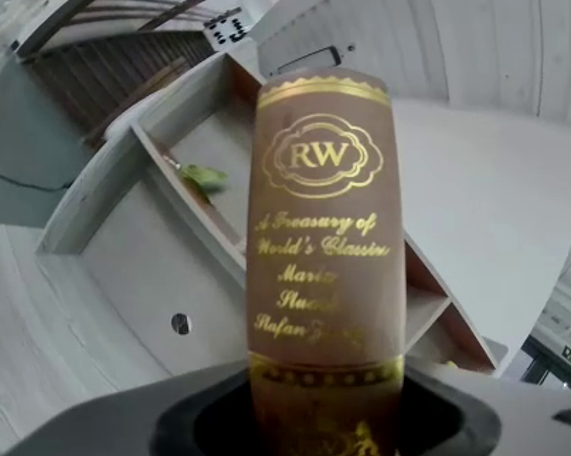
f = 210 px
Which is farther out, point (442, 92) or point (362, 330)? point (442, 92)
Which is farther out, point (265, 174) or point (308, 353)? point (265, 174)
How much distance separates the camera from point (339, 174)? 7.7 cm
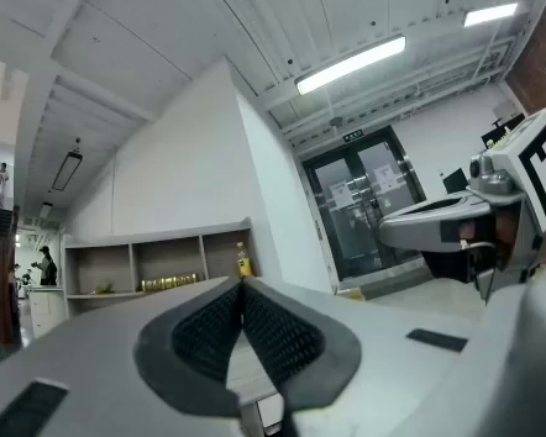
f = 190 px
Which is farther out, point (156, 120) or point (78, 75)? point (156, 120)
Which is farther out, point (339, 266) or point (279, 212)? point (339, 266)
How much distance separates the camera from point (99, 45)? 67.0 cm
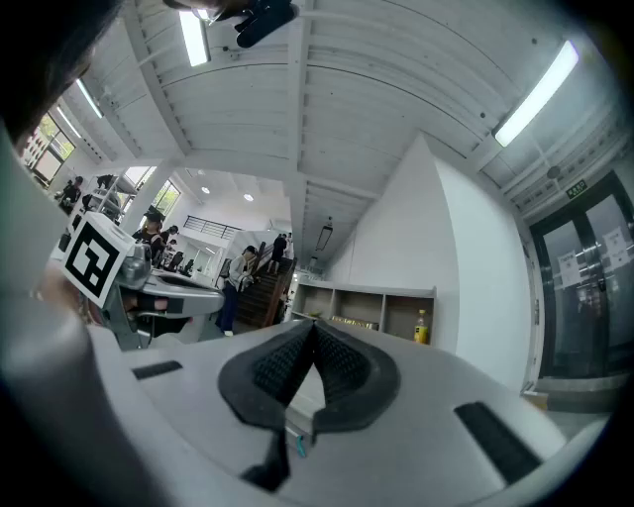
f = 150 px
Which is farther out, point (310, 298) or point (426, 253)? point (310, 298)
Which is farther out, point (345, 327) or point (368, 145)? point (368, 145)
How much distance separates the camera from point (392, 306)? 78.4 cm
